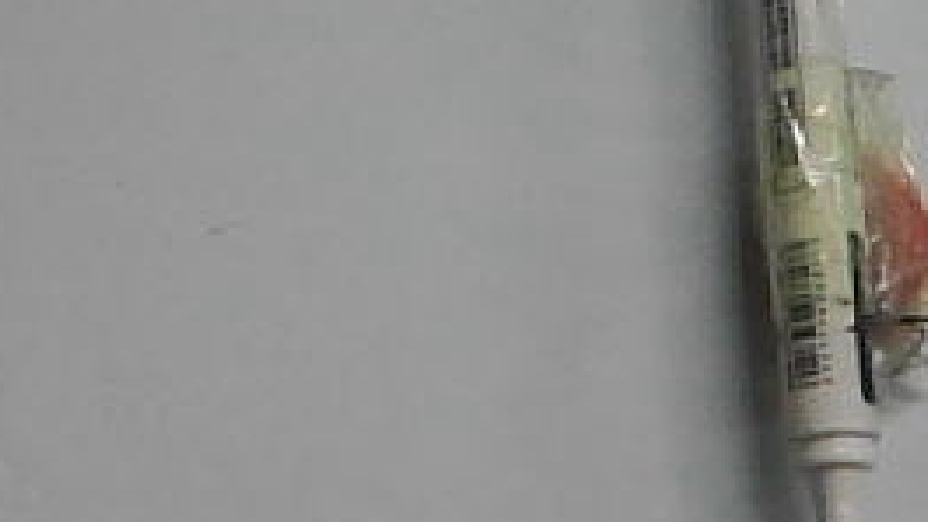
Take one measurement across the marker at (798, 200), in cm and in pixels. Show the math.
Physical span ≈ 1.5 cm
Opposite edges: (760, 203), (858, 196)
Span in pixels = √((858 - 760)² + (203 - 196)²) = 98 px
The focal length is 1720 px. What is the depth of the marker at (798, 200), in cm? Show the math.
Depth = focal length × physical span / span in pixels = 1720 × 1.5 / 98 = 26.3 cm
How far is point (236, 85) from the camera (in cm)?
28.9
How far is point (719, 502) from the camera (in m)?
0.28
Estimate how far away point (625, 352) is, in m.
0.28
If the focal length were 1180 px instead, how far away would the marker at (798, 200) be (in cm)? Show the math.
Depth = focal length × physical span / span in pixels = 1180 × 1.5 / 98 = 18.1 cm
